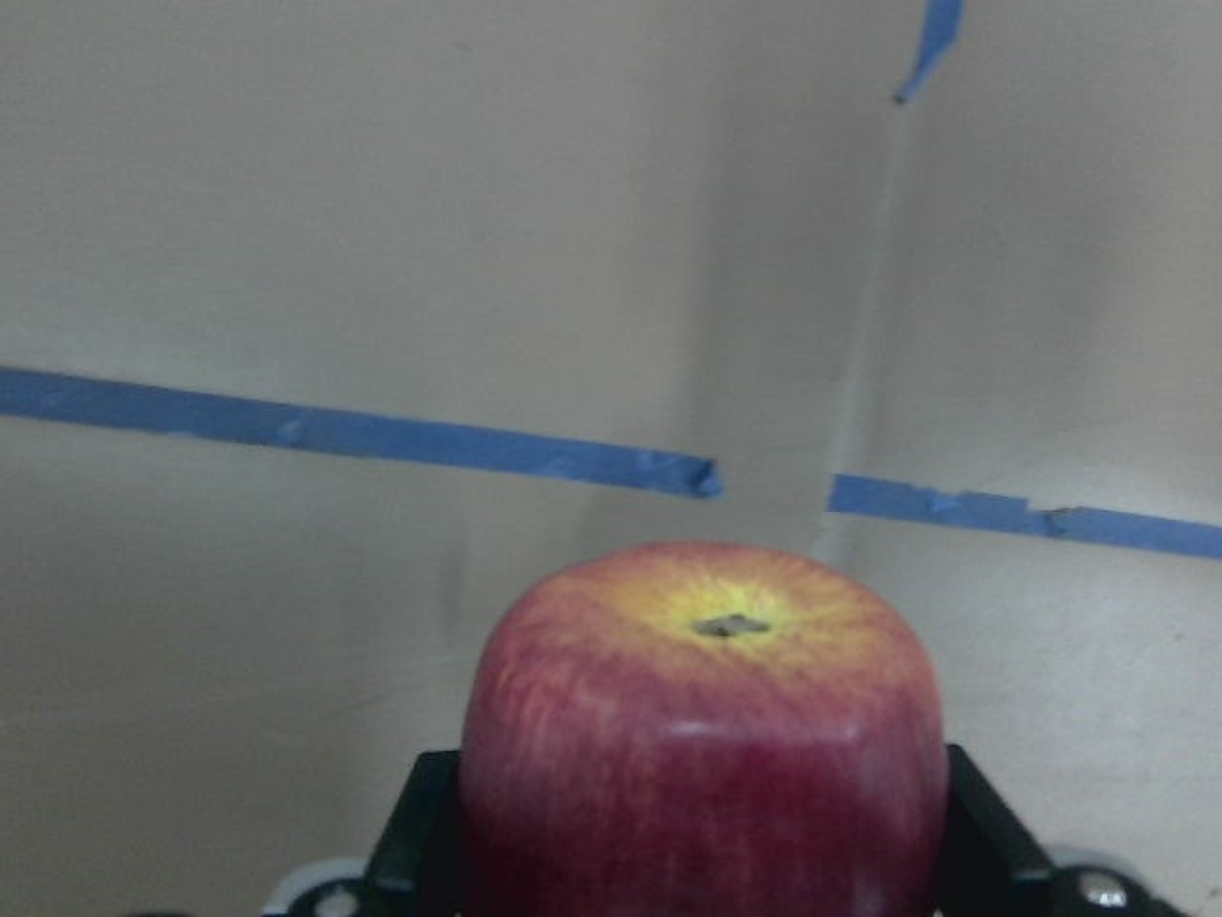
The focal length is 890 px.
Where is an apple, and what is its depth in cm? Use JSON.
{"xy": [701, 730], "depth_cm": 13.0}
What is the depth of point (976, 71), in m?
0.225
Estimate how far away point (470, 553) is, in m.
0.212
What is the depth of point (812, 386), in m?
0.226
